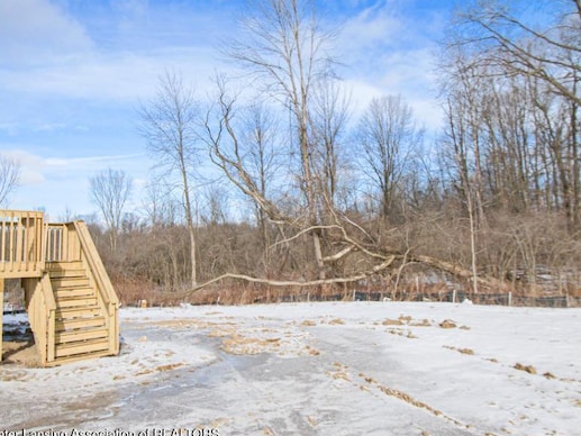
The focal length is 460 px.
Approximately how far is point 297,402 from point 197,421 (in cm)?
114

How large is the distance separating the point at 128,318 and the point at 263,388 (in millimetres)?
9342

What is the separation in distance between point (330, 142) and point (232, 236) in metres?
8.49

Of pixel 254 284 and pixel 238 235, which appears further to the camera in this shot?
pixel 238 235

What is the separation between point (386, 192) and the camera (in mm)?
32012

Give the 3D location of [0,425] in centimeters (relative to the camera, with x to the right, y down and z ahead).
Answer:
(-286, 204, 459)

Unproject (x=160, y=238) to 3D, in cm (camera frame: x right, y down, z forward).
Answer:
(-855, 137, 3026)

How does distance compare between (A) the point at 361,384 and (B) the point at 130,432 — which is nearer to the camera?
(B) the point at 130,432

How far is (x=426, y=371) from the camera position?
6.38 metres

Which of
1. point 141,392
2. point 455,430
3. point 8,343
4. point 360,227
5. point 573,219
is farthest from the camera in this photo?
point 573,219

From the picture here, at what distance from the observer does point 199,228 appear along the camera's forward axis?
3139 centimetres

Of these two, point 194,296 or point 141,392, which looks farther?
point 194,296

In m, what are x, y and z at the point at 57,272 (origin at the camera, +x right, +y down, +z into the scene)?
(-4.48, 1.05, 8.92)

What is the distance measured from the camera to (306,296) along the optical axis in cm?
1838

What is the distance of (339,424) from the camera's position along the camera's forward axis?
440 centimetres

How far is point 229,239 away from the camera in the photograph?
27.5 metres

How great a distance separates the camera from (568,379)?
5.58 m

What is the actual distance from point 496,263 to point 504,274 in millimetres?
582

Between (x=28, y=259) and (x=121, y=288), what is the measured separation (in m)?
12.4

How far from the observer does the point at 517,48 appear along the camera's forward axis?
55.2ft

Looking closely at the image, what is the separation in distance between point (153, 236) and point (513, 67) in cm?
2333

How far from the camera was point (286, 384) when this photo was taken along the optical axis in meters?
5.92

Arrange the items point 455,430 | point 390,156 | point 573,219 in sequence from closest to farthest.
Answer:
point 455,430 → point 573,219 → point 390,156
